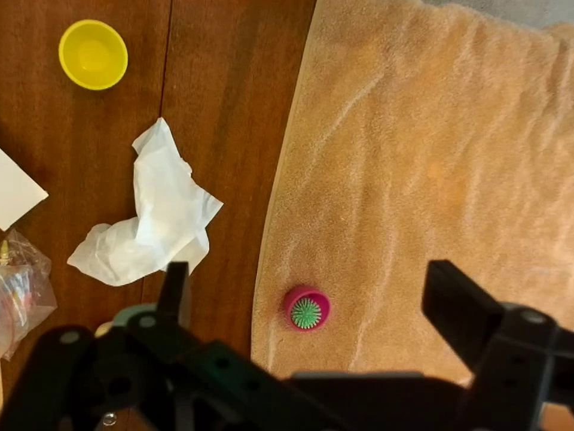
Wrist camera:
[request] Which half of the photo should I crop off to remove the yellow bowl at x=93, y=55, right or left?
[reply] Left.
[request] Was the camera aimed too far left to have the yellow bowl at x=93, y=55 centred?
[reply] No.
